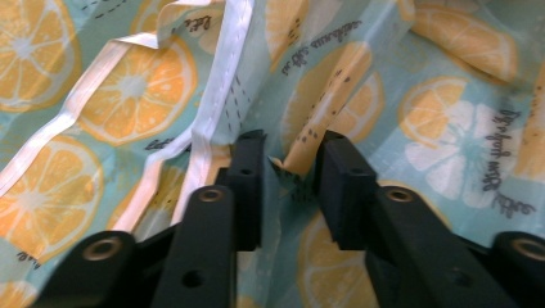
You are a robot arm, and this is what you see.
Estimate the distance from the camera to the spot at pixel [410, 280]. [cm] Roughly is fine. Tell me briefly.
That's 5 centimeters.

Find the distance between the spot at pixel [378, 103] and the camera. [cm] Roughly is fine. Tell me briefly.
Looks like 11 centimeters.

I'm trying to tell which is farther from the camera, the spot at pixel [507, 22] or the spot at pixel [531, 171]. Tell me briefly.
I think the spot at pixel [507, 22].

checking depth order, the spot at pixel [274, 239] or the spot at pixel [364, 99] nearer the camera? Tell me briefly.
Should be the spot at pixel [274, 239].

